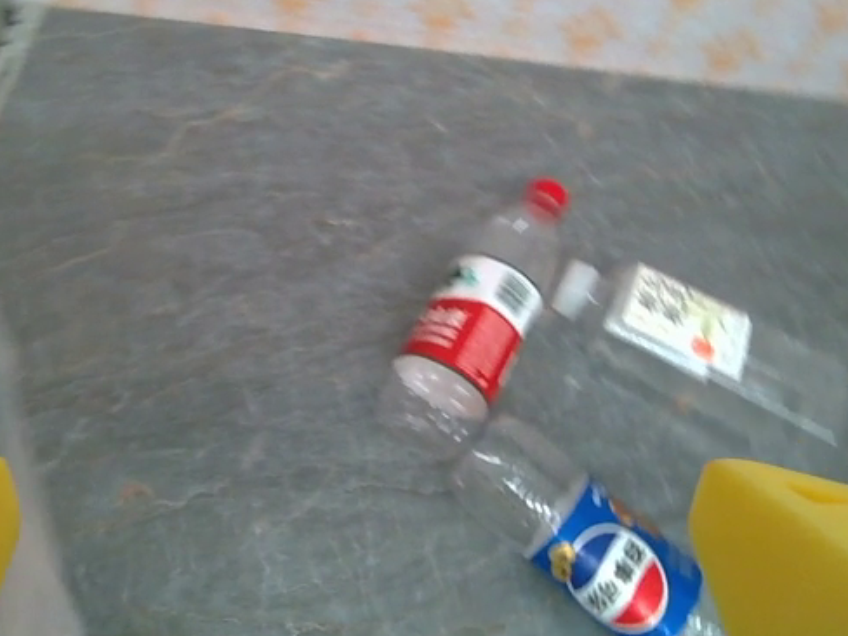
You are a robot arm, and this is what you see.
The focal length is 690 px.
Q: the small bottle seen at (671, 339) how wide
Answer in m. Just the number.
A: 0.081
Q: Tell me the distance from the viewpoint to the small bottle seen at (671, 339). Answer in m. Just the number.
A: 0.453
